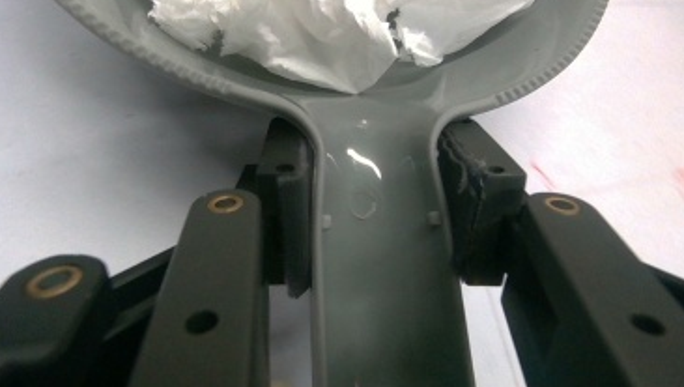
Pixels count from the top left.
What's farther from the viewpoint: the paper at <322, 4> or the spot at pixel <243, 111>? The spot at pixel <243, 111>
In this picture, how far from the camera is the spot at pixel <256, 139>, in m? 0.126 m
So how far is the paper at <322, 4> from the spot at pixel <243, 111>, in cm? 4.5 cm
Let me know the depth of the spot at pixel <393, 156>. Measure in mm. 95 mm
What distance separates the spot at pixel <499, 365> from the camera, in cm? 12.7 cm
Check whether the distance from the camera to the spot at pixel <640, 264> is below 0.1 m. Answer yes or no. Yes
